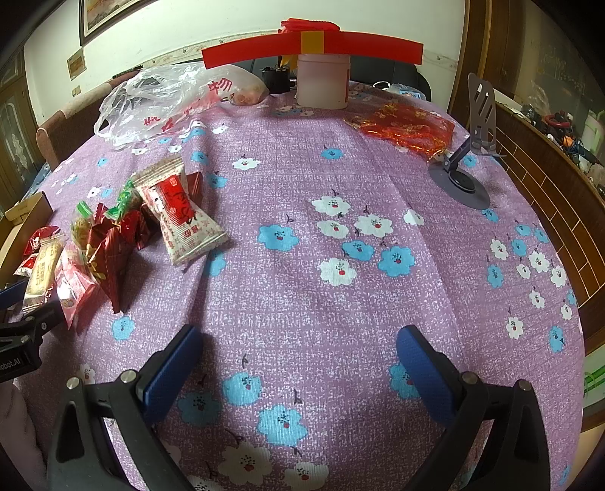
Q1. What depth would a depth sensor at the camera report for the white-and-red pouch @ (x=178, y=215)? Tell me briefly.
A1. The distance from the camera to the white-and-red pouch @ (x=178, y=215) is 12.8 cm.

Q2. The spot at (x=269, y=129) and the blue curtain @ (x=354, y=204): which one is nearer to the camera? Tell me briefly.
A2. I can't tell, because I don't see any blue curtain.

